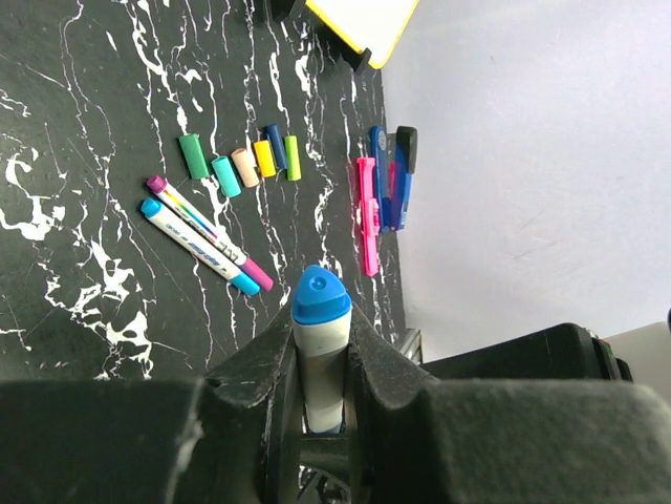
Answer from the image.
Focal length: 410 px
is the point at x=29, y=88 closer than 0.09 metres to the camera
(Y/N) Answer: N
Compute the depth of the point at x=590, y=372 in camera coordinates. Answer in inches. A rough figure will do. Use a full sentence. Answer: From where the picture was taken, the point at x=590, y=372 is about 5 inches away.
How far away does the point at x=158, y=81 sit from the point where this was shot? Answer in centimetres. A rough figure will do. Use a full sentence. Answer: The point at x=158, y=81 lies at roughly 27 centimetres from the camera.
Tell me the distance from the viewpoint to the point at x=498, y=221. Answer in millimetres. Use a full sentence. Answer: The distance between the lens and the point at x=498, y=221 is 637 millimetres.
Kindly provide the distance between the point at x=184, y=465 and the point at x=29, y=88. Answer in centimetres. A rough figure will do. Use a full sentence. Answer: The straight-line distance between the point at x=184, y=465 and the point at x=29, y=88 is 24 centimetres.
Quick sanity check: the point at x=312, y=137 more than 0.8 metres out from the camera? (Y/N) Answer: N
